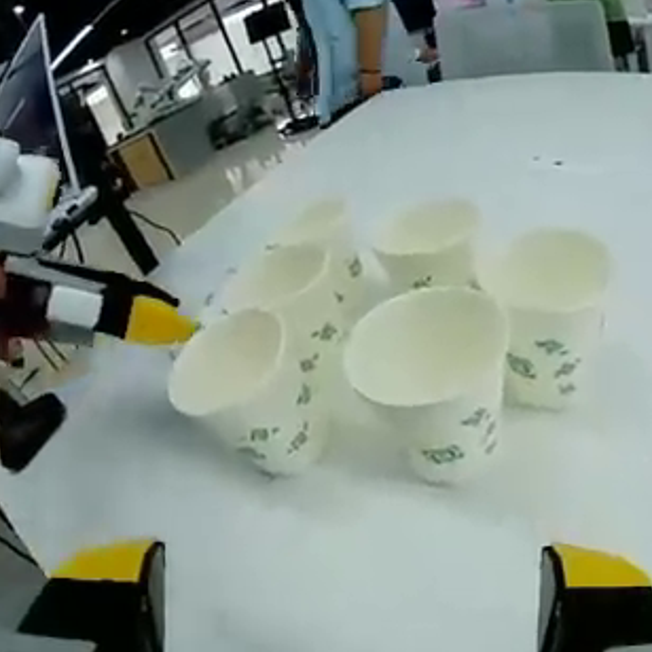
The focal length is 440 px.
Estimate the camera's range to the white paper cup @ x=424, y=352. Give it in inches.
Estimated at 7.9 inches.
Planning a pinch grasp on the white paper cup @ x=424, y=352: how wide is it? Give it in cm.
About 6.4 centimeters, judging by the image.
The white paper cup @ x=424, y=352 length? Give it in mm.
About 95 millimeters.
